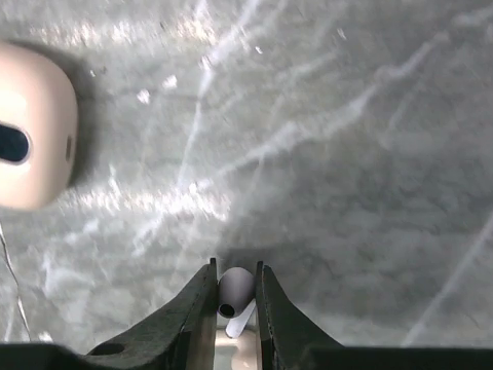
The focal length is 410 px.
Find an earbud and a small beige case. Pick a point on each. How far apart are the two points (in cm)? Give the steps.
Earbud: pixel (237, 282), depth ≈ 14.8 cm
Small beige case: pixel (2, 105), depth ≈ 11.9 cm
Offset across the image ≈ 9.0 cm
Depth offset = 14.8 - 11.9 = 2.9 cm
Distance = √(offset across the image² + depth offset²) = √(9.0² + 2.9²) = 9.5 cm
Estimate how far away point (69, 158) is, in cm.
13.7
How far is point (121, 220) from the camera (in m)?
0.155
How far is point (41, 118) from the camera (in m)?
0.122
